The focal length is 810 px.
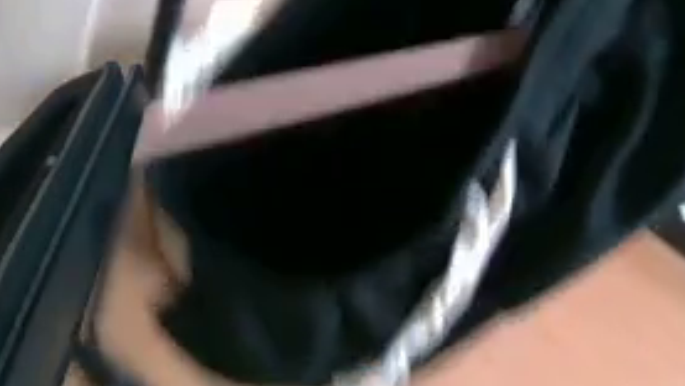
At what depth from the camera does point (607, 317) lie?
161.8 cm

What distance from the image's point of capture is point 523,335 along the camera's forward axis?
5.027 feet

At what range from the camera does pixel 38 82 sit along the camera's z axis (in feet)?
3.76

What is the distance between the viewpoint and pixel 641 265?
1746mm

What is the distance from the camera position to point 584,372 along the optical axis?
4.988ft
